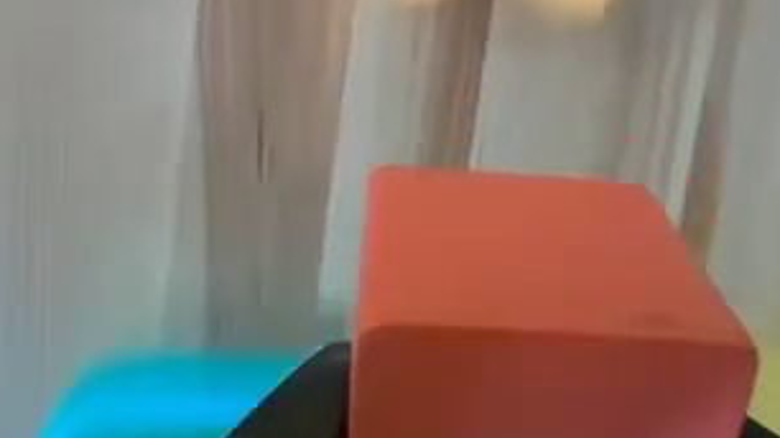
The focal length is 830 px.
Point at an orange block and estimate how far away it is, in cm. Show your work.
Location: (556, 357)
Edge pixels: (352, 383), (746, 408)
Span in pixels = sqrt((746 - 352)**2 + (408 - 383)**2) = 395 px
Real span ~ 3.1 cm
Distance from the camera = focal length * real span / span in pixels = 830 * 3.1 / 395 = 6.5 cm
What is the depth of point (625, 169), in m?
0.287
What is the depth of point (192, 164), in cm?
23.0
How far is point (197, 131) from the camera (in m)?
0.229
